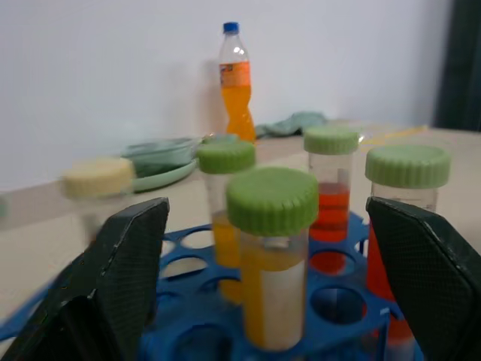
> At what distance from the camera does the blue rack appear (centimeters)? Reply in plain English.
The blue rack lies at roughly 14.8 centimeters from the camera.
> For my lab report, what is the width of the green cap located at (273,202) (centimeters)? Reply in plain English.
The estimated width of the green cap located at (273,202) is 3.2 centimeters.
> Checking: how far is the green cap located at (273,202) from my camera right now (centimeters)? Reply in plain English.
Along the camera's viewing axis, the green cap located at (273,202) is 9.8 centimeters out.
> Work out how far the green cap located at (273,202) is from the blue rack located at (191,308). In centimeters, please. Reply in plain English.
The direct distance between the green cap located at (273,202) and the blue rack located at (191,308) works out to 8.2 centimeters.
